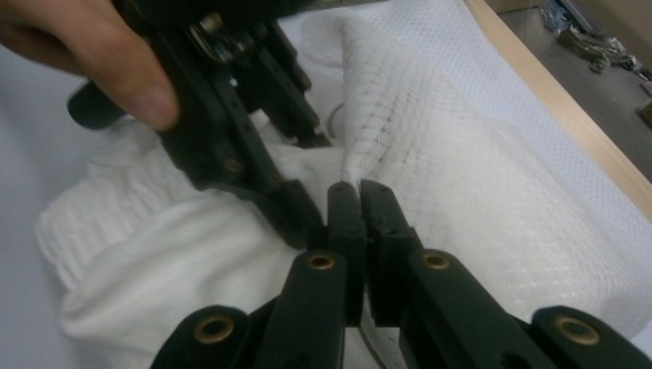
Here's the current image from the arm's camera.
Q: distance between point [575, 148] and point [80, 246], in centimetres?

My estimate is 43.1 centimetres.

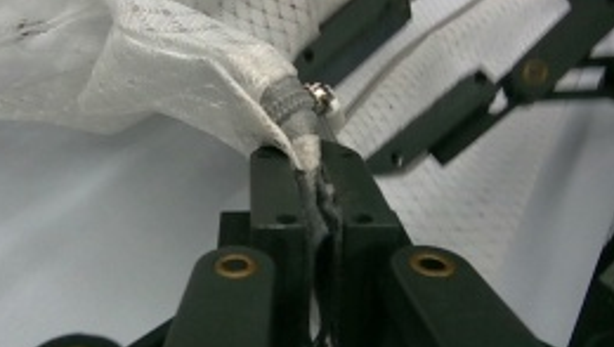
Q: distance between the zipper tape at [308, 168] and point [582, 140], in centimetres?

My estimate is 24.3 centimetres.

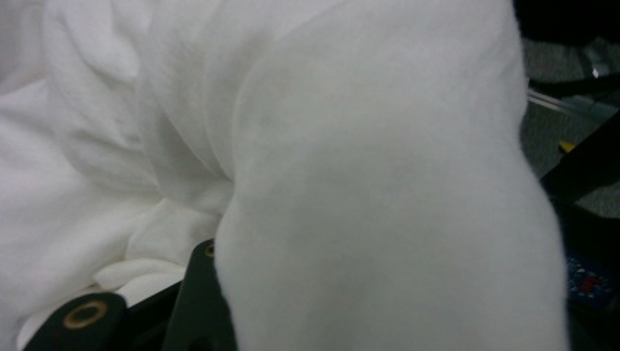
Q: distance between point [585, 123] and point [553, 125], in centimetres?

My estimate is 14.4 centimetres.

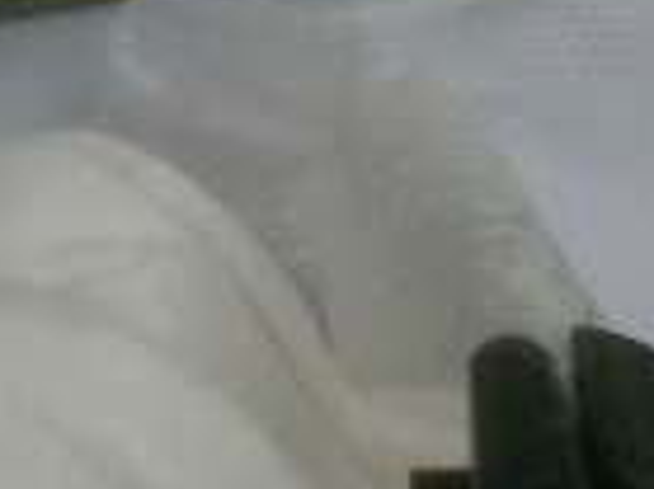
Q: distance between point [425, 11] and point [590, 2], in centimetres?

My estimate is 6.7 centimetres.

